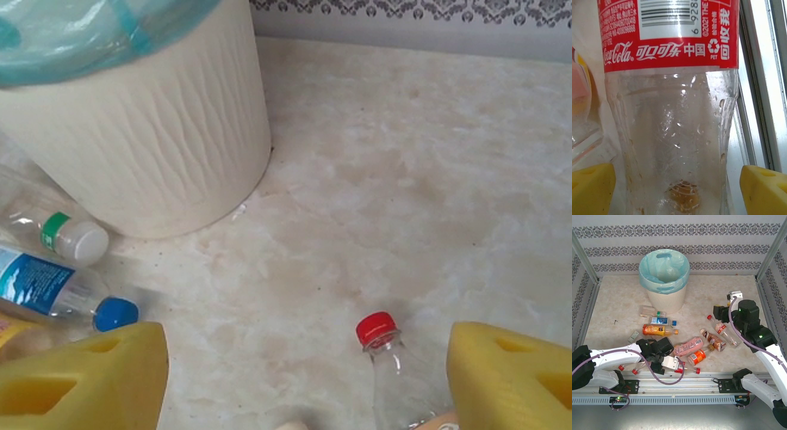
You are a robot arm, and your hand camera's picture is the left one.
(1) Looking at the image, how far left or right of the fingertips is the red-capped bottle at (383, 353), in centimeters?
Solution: 6.0 centimeters right, roughly.
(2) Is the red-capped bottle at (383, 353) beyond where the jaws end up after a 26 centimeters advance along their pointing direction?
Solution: no
